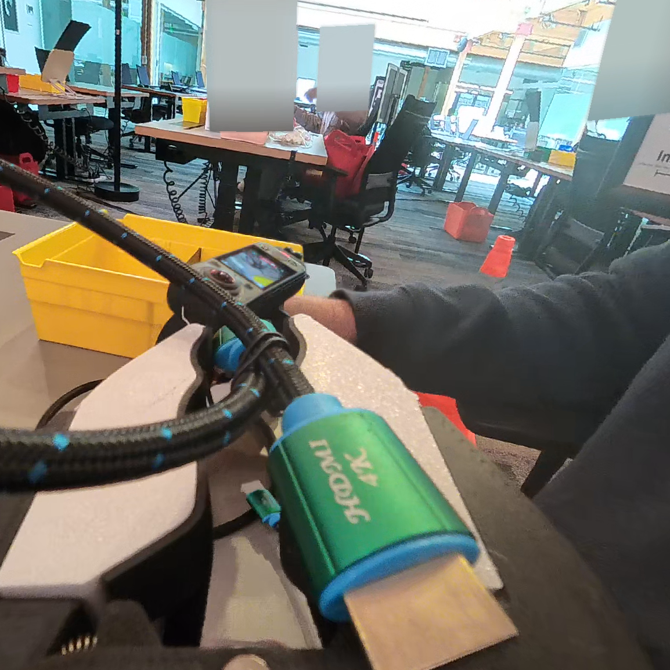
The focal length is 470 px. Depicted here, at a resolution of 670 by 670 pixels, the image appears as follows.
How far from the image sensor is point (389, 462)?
0.07 m

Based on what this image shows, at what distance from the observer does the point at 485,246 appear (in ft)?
15.49

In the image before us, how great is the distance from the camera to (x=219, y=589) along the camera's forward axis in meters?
0.28

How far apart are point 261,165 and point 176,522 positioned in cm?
197.8

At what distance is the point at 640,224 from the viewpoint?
2.29 metres

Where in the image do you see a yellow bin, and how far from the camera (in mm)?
[103,288], 437 mm

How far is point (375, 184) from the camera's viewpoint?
8.986 ft

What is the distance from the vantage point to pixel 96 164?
4360 mm

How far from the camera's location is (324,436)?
0.07 metres

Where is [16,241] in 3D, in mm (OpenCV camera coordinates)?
(-537, -158, 707)

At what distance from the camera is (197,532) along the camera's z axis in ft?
0.22

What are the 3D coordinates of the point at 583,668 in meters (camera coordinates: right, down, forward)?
(0.028, 0.039, 0.058)
